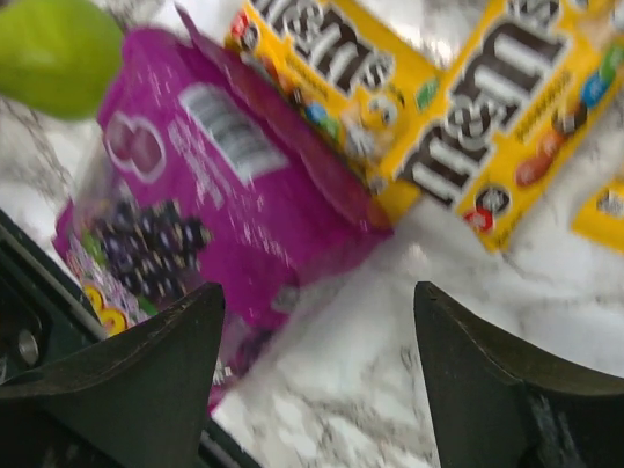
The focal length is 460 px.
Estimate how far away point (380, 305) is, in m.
0.22
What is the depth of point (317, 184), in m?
0.17
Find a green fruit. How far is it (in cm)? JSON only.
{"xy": [45, 51], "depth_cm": 23.9}
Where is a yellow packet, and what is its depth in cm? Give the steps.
Location: (570, 20)
Opposite edges: (479, 23), (599, 113)
Span in the image = sqrt((599 - 479)^2 + (113 - 23)^2) = 150 px
Real span ≈ 5.1 cm
Depth = focal length * real span / span in the image = 460 * 5.1 / 150 = 15.6 cm
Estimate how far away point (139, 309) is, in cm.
21.6
